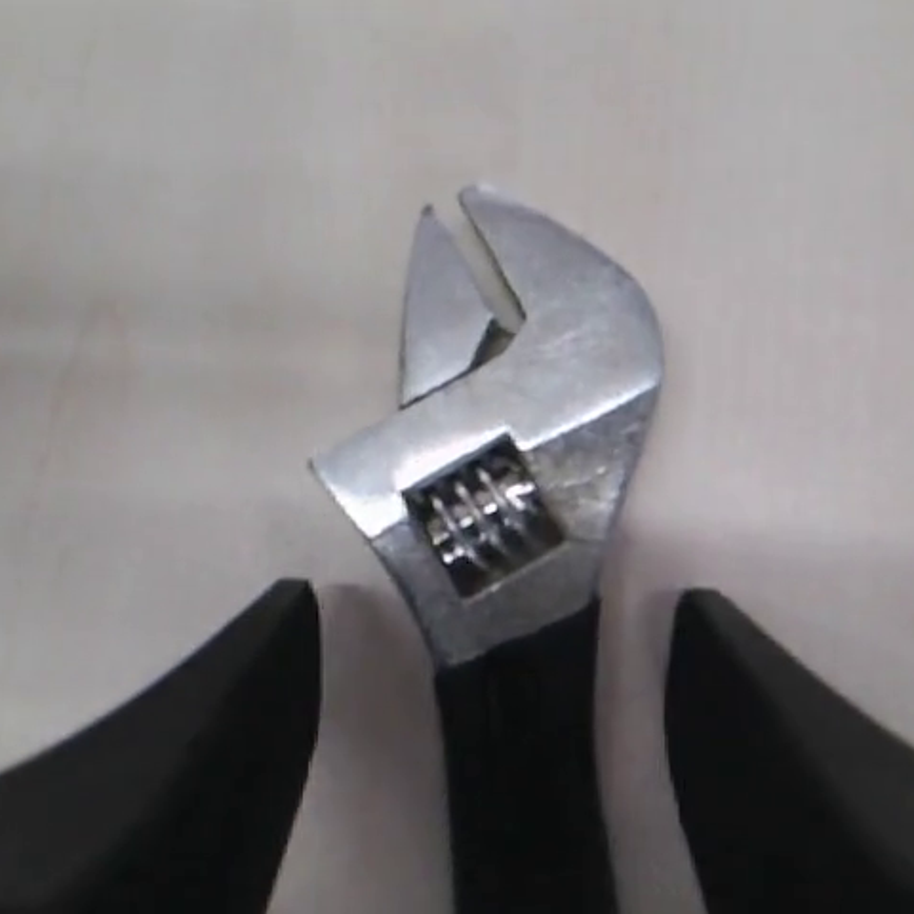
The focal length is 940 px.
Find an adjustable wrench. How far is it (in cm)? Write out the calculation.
Pixel: (513, 497)
Endpoints: (451, 833), (508, 200)
Apparent span = √((508 − 451)² + (833 − 200)²) = 636 px
Actual span ≈ 8.5 cm
Depth = focal length × actual span / apparent span = 940 × 8.5 / 636 = 12.6 cm
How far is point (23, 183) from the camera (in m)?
0.140
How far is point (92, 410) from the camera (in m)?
0.133
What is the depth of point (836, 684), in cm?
12.1
